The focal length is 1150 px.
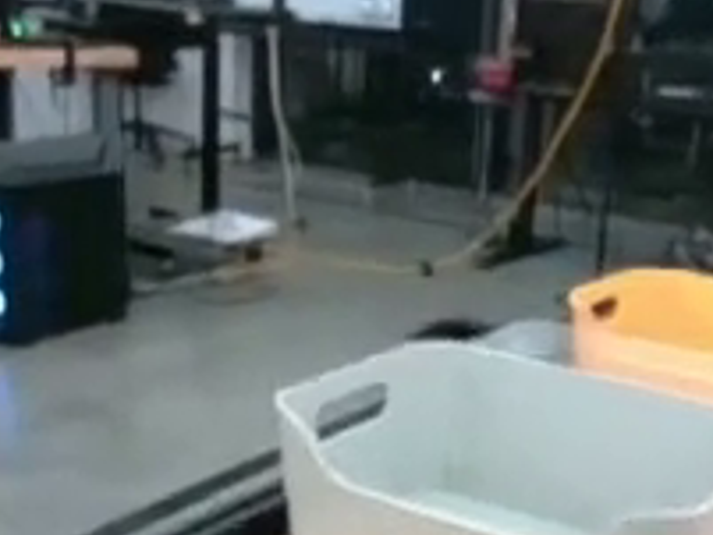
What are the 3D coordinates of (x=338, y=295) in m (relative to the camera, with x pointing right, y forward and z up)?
(-0.055, 4.336, -0.114)

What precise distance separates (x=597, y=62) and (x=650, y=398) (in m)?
4.08

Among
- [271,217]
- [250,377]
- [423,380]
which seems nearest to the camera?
[423,380]

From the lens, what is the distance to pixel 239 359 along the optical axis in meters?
3.57

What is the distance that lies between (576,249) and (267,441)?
247.0cm

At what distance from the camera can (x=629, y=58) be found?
446.4 centimetres

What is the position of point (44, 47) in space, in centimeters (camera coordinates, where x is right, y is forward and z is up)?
(-90.5, 363.0, 63.4)

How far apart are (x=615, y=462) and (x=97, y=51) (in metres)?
3.47

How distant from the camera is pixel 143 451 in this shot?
2.85m

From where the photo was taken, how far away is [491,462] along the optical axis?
0.58 meters

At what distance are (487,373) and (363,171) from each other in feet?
16.94

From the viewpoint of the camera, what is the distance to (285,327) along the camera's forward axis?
391.9 cm

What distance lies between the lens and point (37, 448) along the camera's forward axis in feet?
9.41

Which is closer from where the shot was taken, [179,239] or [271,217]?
[179,239]

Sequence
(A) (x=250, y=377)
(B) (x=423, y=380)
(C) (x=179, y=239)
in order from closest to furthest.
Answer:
(B) (x=423, y=380)
(A) (x=250, y=377)
(C) (x=179, y=239)

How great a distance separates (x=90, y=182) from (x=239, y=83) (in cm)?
218.0

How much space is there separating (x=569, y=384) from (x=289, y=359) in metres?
3.05

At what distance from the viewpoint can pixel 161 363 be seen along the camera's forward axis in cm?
355.3

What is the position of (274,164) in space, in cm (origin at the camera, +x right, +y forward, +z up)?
(-38.6, 592.5, 49.5)

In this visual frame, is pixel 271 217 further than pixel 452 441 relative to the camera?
Yes

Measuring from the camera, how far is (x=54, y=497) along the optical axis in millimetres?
2582

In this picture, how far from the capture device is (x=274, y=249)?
4.96 m
